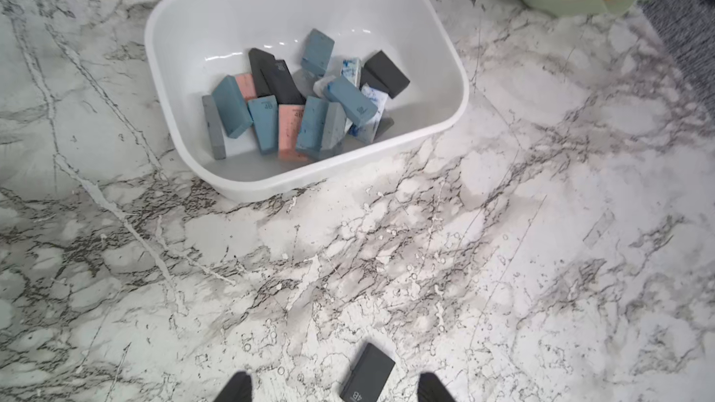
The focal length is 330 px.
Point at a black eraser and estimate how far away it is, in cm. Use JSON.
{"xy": [368, 379], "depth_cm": 25.1}
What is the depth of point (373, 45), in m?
0.346
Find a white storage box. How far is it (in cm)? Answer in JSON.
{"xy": [280, 9], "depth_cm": 29.3}
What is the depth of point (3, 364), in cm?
21.3
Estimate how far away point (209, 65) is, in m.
0.295
